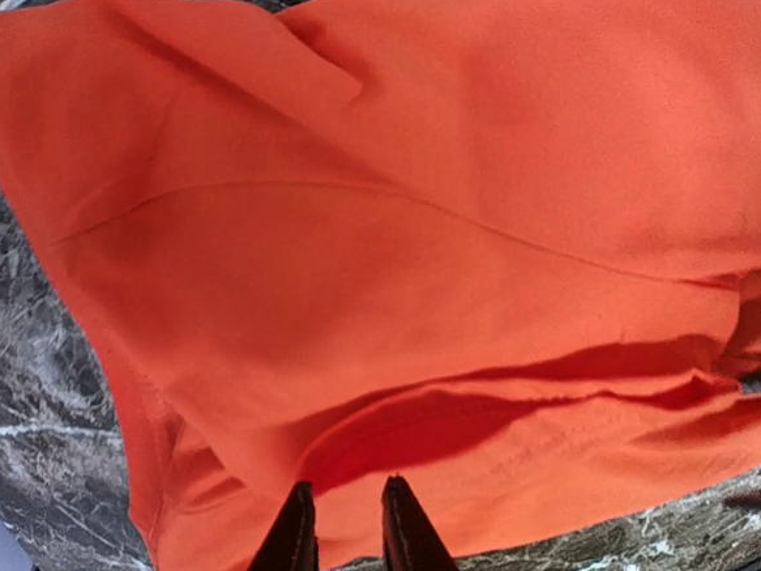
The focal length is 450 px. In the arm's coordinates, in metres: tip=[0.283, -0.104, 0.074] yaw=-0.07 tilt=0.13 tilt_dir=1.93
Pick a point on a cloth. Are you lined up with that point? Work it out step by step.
Cloth: at (434, 234)
Spot straight below the gripper: (356, 405)
Gap right in the picture: about 0.021 m
Gap up in the picture: about 0.051 m
Picture right, in the arm's axes = (cos(yaw), sin(yaw)) = (cos(-0.07), sin(-0.07)) = (0.998, -0.070)
Picture up, in the arm's axes = (-sin(yaw), cos(yaw)) = (0.070, 0.998)
Move = gap right * picture right + gap up * picture up = 0.021 * (0.998, -0.070) + 0.051 * (0.070, 0.998) = (0.025, 0.049) m
Target = tip + move = (0.283, -0.104) + (0.025, 0.049) = (0.308, -0.055) m
Length of the move = sqrt(0.025^2 + 0.049^2) = 0.055 m
Lined up (within 0.02 m)? 0.055 >= 0.02, so no
